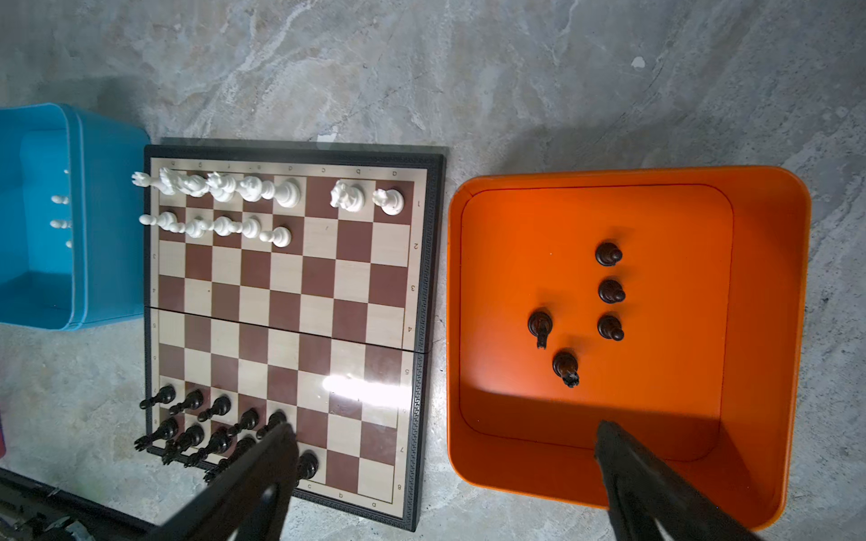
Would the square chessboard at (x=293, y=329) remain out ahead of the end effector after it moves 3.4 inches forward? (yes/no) yes
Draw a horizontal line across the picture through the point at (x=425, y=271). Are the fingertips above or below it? below
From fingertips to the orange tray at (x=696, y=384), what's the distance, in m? about 0.212 meters
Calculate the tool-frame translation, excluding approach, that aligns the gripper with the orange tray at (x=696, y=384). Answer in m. 0.176 meters right and 0.076 meters down
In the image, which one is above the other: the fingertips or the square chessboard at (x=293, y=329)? the square chessboard at (x=293, y=329)
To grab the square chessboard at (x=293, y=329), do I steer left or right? left
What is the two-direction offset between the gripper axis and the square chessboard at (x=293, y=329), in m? 0.129 meters left and 0.076 meters down
